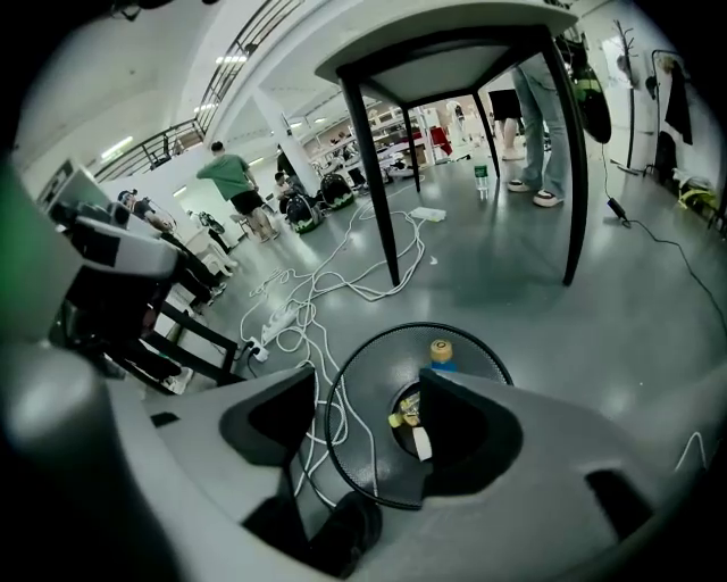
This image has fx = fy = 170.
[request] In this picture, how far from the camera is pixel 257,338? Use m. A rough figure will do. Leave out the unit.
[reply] 0.8
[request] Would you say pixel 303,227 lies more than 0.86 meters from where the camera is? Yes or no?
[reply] yes
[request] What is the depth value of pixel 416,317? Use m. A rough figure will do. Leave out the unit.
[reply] 0.6
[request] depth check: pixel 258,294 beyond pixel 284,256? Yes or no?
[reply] no
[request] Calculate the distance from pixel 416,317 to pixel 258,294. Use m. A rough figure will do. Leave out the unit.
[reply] 1.2
